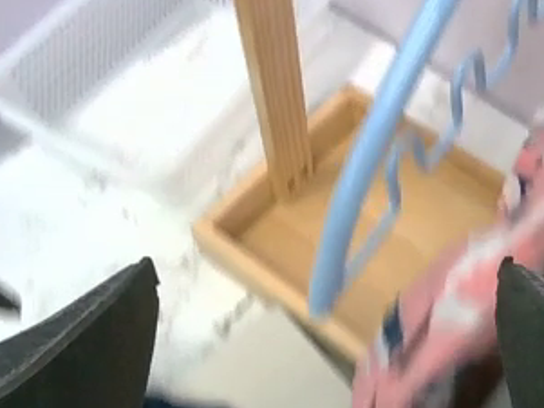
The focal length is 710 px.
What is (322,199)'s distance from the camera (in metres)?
0.74

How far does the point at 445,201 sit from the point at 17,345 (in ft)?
2.13

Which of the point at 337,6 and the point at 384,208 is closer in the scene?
the point at 384,208

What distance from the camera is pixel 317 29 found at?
86.6cm

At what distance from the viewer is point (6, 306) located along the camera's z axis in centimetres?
36.7

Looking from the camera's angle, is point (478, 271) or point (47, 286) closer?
point (478, 271)

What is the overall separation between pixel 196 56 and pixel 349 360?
45.4 cm

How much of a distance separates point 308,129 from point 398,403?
515 mm

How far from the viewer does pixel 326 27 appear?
0.88 m

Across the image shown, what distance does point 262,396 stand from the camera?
1.944 feet

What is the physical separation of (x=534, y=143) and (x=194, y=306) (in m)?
0.38

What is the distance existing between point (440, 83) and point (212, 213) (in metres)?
0.32

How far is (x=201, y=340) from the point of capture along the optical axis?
26.54 inches

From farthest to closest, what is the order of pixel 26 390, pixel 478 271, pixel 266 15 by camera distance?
pixel 266 15 > pixel 478 271 > pixel 26 390

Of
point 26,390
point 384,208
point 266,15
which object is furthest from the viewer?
point 384,208

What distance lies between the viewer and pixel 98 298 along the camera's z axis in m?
0.12

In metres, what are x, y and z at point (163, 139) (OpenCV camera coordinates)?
(-0.122, -0.074, 0.816)

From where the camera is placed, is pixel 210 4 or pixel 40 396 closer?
pixel 40 396

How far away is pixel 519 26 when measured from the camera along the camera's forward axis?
27.01 inches

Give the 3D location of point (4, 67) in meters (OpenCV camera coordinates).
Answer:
(-0.280, -0.144, 0.764)

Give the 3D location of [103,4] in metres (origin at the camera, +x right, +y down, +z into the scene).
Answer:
(-0.195, -0.234, 0.838)

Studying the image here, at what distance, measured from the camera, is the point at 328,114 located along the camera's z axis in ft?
2.46

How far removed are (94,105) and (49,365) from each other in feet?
2.61
